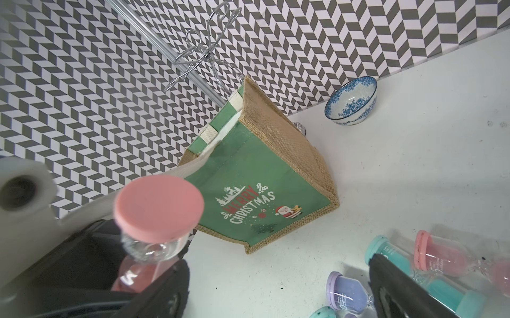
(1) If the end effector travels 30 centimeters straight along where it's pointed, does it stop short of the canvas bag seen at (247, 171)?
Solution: no
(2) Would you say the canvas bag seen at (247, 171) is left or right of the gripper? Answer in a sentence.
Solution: To grasp the canvas bag seen at (247, 171), the jaws have to slide left.
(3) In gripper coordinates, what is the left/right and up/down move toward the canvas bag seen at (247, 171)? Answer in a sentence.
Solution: In gripper coordinates, pointing the fingers straight at the canvas bag seen at (247, 171) calls for a shift of 3.3 centimeters to the left and 4.1 centimeters down.
